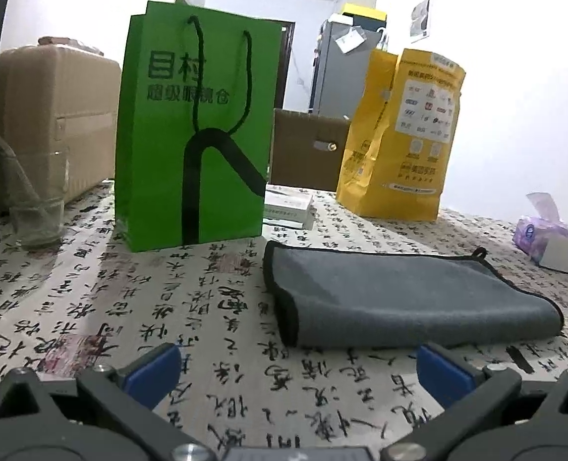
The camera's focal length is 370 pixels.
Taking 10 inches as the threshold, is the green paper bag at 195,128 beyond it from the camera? Yes.
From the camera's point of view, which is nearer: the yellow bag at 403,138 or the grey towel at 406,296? The grey towel.
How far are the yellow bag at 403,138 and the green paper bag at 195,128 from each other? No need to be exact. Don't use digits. Fourteen inches.
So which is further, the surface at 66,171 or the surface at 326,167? The surface at 326,167.
